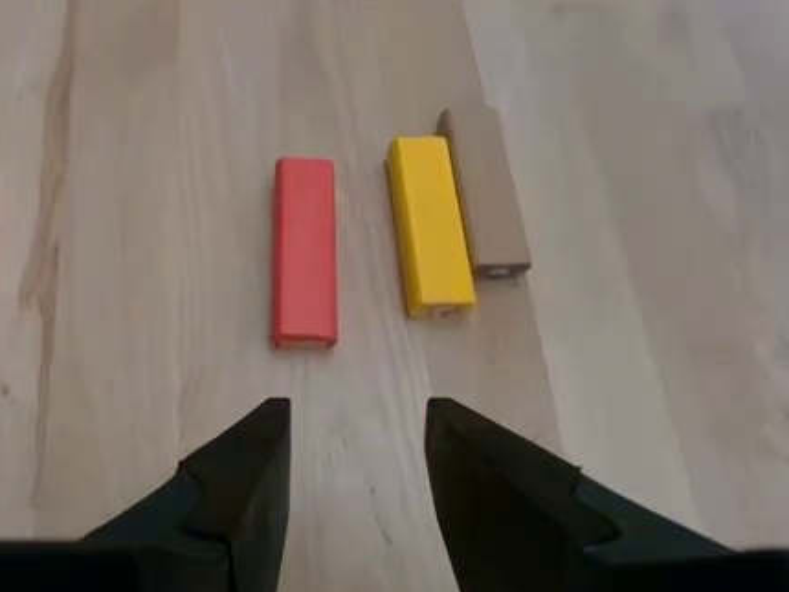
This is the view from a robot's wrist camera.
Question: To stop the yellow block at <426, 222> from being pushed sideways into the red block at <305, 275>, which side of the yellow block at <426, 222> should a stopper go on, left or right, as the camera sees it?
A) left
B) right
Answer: A

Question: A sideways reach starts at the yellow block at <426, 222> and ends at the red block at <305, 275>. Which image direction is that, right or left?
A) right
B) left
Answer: B

